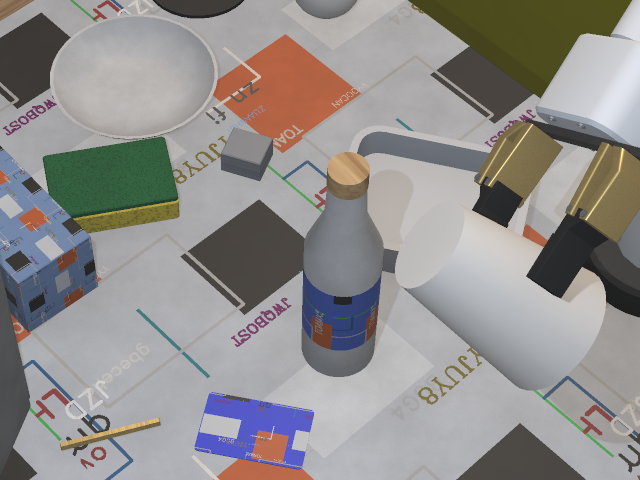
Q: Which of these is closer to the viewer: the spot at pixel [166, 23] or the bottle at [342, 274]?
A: The bottle at [342, 274] is the nearer one.
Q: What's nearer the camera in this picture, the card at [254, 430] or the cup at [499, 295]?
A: The nearer one is the cup.
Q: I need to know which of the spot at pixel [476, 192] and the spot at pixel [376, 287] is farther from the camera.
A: That would be the spot at pixel [476, 192].
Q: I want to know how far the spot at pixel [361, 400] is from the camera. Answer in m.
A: It's about 1.29 m away.
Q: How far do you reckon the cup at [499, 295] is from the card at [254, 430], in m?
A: Looks like 0.38 m.
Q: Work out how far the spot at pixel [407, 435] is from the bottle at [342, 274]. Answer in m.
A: roughly 0.16 m
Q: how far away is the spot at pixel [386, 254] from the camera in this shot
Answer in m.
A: Around 1.35 m.
